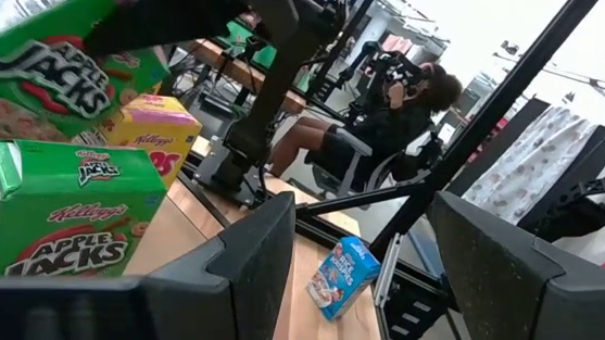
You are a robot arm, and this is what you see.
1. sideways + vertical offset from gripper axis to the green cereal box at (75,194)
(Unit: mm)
left: 137 mm, down: 24 mm
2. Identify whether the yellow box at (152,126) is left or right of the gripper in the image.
left
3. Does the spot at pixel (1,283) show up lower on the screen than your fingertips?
yes
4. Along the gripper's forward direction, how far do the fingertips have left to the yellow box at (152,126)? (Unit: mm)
about 149 mm
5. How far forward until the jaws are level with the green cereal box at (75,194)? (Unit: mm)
about 53 mm
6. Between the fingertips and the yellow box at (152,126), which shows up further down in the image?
the fingertips
